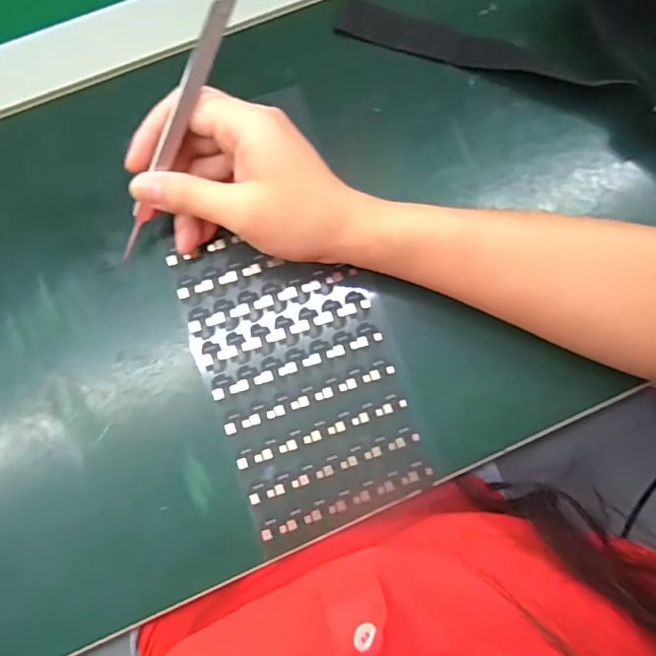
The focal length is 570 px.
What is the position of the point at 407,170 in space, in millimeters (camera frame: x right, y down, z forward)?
(48, -96, 346)

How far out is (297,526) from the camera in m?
0.319

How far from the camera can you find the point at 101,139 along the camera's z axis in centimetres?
33.8

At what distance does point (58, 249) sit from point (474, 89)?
0.892 ft

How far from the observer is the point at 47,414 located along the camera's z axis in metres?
0.319

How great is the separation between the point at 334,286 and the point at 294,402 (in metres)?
0.072

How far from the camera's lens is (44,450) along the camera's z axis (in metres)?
0.317

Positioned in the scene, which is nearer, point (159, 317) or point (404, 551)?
point (404, 551)

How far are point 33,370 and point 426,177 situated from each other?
0.256 metres

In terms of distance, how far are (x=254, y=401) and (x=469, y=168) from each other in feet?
0.633

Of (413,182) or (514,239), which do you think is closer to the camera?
(514,239)

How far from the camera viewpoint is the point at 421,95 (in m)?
0.358

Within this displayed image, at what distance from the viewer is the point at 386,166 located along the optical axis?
0.346 m

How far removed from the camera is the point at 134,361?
32.5 cm

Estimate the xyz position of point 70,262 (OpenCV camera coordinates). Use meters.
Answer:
(-0.150, -0.038, 0.330)

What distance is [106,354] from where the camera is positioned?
1.066 ft

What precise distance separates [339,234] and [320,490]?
0.473 feet

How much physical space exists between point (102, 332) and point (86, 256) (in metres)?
0.046

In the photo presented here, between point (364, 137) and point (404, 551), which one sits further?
point (364, 137)

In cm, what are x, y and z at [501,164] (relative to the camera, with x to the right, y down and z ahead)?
(10.9, -10.3, 35.5)

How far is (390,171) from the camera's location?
13.60 inches
